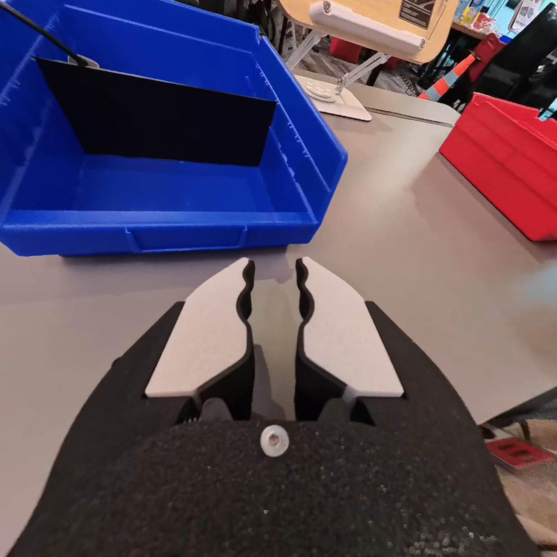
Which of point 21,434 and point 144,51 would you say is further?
point 144,51

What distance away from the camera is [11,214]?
13.0 cm

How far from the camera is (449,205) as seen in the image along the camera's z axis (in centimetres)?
38.5

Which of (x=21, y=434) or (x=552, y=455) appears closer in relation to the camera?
(x=21, y=434)

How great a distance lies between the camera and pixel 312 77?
22.52 inches

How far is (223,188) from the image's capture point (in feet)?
0.860

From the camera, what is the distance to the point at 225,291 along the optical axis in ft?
0.325

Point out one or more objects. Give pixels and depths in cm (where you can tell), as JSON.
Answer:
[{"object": "grey table", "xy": [407, 271], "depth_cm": 26.9}, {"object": "blue bin", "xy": [186, 232], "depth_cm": 16.3}, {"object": "tilted light wooden board", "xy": [383, 10], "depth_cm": 36.4}, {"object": "upright black divider", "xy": [162, 123], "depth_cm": 23.2}, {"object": "red bin", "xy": [506, 168], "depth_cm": 39.8}, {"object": "black cable", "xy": [58, 43]}]

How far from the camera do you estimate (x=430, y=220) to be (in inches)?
13.46

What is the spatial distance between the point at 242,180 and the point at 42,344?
9.05 inches

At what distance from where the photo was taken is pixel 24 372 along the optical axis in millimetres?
135

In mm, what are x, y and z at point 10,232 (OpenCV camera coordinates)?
(-147, -25, 128)

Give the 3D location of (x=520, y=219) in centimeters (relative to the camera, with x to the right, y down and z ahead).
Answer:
(40.4, -9.8, 39.1)

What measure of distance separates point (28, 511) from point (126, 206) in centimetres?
20.5

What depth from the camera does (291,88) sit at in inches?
8.67

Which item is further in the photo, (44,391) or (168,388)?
(44,391)

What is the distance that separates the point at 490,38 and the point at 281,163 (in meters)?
3.265

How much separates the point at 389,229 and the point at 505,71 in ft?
10.511
